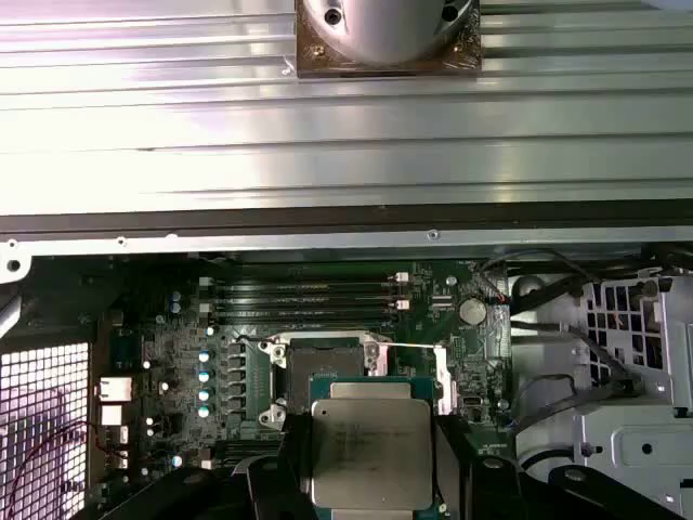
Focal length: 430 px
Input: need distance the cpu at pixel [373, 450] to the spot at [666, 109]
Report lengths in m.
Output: 0.396
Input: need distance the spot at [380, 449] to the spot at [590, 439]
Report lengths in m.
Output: 0.161
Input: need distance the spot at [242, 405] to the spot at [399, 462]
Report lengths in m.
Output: 0.204
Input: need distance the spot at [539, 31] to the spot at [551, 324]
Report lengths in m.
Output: 0.255
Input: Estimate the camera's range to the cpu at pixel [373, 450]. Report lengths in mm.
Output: 151
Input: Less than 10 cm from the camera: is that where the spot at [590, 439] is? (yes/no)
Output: no
